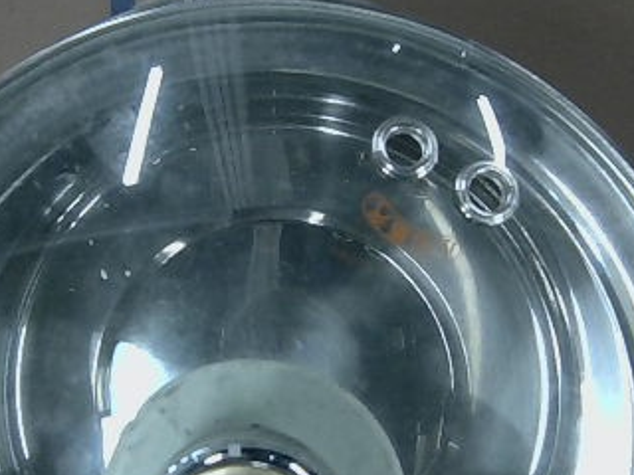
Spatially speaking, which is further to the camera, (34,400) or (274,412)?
(34,400)

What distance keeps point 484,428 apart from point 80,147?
170 mm

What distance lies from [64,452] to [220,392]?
0.136 meters

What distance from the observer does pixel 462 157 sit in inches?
9.99

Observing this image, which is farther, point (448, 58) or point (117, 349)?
point (117, 349)

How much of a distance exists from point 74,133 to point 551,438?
18.5 centimetres

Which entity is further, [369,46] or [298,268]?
[298,268]

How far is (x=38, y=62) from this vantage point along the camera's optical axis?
0.757 ft

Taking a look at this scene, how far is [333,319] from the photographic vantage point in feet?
1.085

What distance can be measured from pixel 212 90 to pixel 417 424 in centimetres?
14.7

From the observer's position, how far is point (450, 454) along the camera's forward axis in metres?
0.328

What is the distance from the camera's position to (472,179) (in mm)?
248

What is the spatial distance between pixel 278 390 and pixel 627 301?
102mm

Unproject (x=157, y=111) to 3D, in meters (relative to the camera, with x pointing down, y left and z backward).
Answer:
(-0.035, 0.045, -0.260)

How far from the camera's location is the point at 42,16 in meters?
0.369

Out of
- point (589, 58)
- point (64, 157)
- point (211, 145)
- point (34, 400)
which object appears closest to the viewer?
point (64, 157)

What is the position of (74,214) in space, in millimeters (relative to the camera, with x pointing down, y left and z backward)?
(-7, 78, -295)

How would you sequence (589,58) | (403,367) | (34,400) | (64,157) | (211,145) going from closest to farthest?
(64,157), (211,145), (34,400), (403,367), (589,58)

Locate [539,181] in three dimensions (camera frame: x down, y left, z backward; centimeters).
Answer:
(-1.5, -5.8, -24.6)

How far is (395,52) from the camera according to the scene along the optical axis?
0.779ft

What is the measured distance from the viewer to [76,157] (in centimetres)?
26.2

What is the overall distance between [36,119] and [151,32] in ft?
0.124

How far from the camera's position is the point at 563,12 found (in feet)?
1.199
